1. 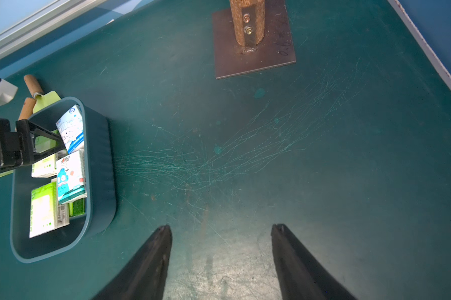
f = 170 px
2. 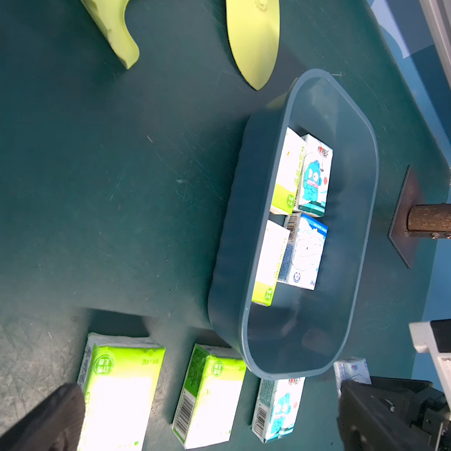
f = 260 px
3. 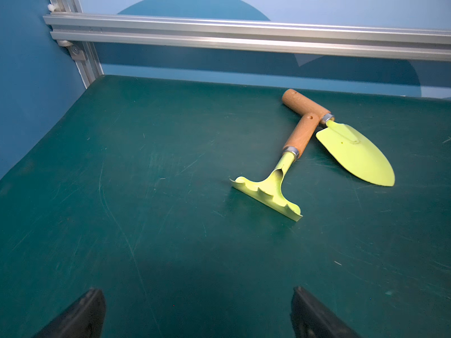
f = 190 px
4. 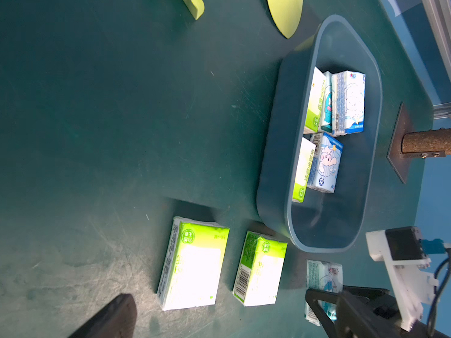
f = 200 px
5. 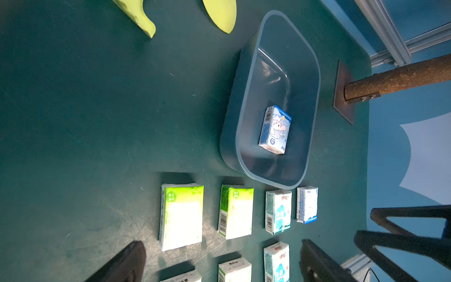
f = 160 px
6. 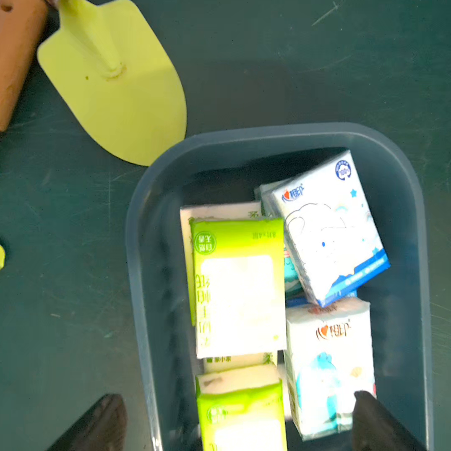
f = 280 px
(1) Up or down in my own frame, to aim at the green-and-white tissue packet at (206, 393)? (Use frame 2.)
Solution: down
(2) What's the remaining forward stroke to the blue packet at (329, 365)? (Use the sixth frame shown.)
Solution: 6 centimeters
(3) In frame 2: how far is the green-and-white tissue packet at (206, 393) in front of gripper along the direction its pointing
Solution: 8 centimeters
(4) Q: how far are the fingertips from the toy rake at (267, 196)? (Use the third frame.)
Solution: 11 centimeters
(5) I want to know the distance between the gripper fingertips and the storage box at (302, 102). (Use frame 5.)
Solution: 29 centimeters
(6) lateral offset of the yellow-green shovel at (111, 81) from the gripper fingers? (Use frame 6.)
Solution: 8 centimeters to the left
